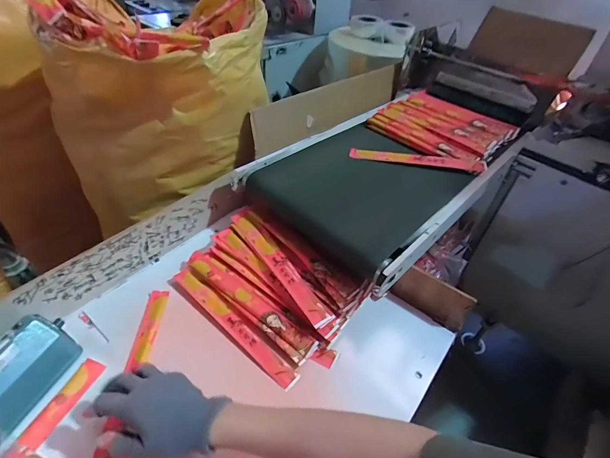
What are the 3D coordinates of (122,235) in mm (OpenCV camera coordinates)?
(-302, 11, 563)

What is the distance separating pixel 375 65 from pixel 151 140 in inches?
37.75

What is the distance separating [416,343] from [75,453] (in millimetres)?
488

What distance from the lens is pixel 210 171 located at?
68.9 cm

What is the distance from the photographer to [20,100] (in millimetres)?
701

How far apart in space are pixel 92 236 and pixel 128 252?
353mm

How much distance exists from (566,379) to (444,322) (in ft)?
2.135

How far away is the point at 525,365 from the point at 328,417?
94.6 centimetres

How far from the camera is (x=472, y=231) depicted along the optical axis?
93.7 centimetres

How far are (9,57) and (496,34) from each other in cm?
124.3

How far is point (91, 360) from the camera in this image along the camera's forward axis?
1.612 ft

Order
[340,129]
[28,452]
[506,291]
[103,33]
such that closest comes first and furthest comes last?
[28,452]
[103,33]
[340,129]
[506,291]

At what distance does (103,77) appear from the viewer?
1.772ft

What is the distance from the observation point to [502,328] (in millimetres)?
1030

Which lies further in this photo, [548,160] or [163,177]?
[548,160]

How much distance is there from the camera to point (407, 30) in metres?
1.314

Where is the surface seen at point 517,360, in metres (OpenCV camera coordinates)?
(0.636, 0.396, 1.024)

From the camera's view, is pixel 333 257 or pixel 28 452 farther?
pixel 333 257

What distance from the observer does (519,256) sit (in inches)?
34.68

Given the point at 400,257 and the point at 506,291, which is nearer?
the point at 400,257

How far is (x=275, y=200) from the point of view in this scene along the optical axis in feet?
1.992

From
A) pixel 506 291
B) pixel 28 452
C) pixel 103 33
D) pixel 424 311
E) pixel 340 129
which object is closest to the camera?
pixel 28 452

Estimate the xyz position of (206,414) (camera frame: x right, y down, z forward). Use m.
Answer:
(-0.106, 0.199, 0.367)
